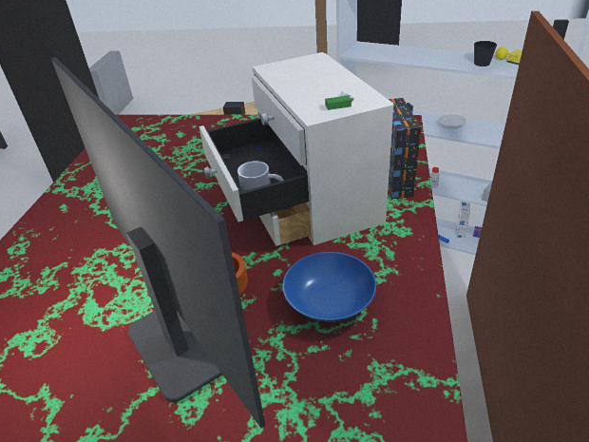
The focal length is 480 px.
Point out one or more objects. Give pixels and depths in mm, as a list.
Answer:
- bowl [329,286]: 1032 mm
- monitor [169,259]: 709 mm
- box [403,150]: 1178 mm
- block [338,103]: 993 mm

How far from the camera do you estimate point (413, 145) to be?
1172mm

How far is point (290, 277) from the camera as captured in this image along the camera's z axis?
3.326ft

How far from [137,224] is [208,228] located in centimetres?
38.9

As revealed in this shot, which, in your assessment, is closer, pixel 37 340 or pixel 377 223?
pixel 37 340

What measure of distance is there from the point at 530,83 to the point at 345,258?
31.77 inches

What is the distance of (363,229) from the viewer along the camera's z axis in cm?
117.7

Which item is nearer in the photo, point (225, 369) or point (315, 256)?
point (225, 369)

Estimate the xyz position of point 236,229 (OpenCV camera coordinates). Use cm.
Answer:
(-14.7, 2.2, 121.1)

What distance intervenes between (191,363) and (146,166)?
45.4 centimetres

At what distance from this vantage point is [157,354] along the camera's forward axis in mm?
916

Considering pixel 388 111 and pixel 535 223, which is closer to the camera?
pixel 388 111

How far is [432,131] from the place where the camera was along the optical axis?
6.870 feet

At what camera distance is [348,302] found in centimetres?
99.3

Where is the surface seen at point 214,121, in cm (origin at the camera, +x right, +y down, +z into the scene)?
(-28.2, -35.0, 169.2)

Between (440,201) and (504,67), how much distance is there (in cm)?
95.7

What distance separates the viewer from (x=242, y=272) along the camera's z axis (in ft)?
3.347

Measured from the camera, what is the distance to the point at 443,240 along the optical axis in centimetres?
239.8
